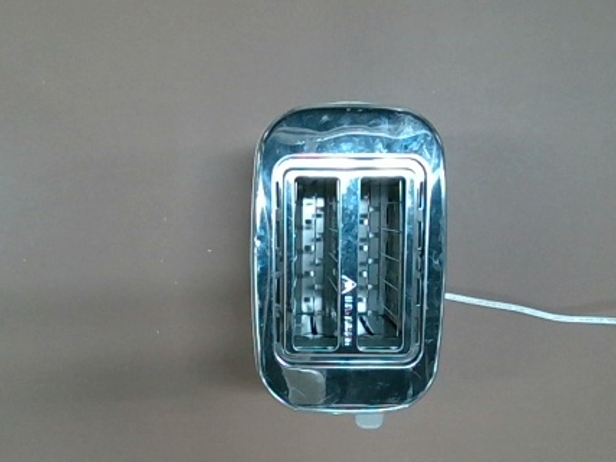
Query: Along the viewing direction, how far away is the toaster at x=348, y=270? Give it in cm.
Result: Its depth is about 44.2 centimeters.
Query: Along the viewing direction, how far away is the spot at pixel x=58, y=454? Give it in cm.
Result: Its depth is about 62.4 centimeters.
Query: Along the viewing direction, how far away is the spot at pixel x=364, y=331? Give it in cm.
Result: Its depth is about 47.0 centimeters.
Query: Along the viewing direction, how far away is the spot at pixel x=612, y=340? Give it in cm.
Result: Its depth is about 63.3 centimeters.
